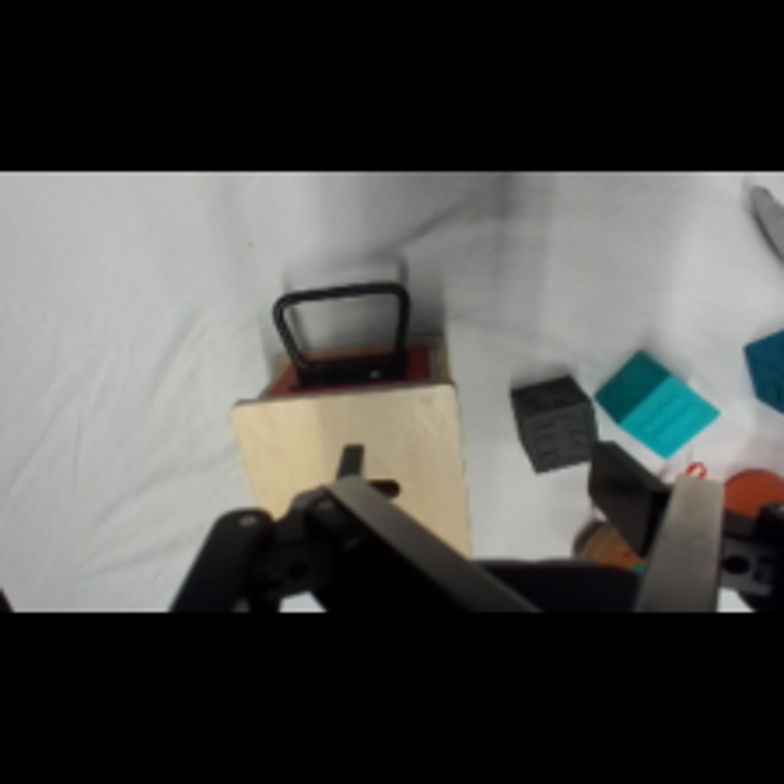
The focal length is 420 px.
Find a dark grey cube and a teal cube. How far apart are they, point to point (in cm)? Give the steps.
Dark grey cube: at (558, 421), depth: about 34.6 cm
Teal cube: at (652, 404), depth: about 33.7 cm
Offset across the image: about 7.3 cm
Depth offset = 34.6 - 33.7 = 0.9 cm
Distance = sqrt(offset across the image^2 + depth offset^2) = sqrt(7.3^2 + 0.9^2) = 7.4 cm
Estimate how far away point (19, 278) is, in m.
0.361
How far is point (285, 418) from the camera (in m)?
0.285
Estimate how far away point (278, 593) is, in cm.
10.0
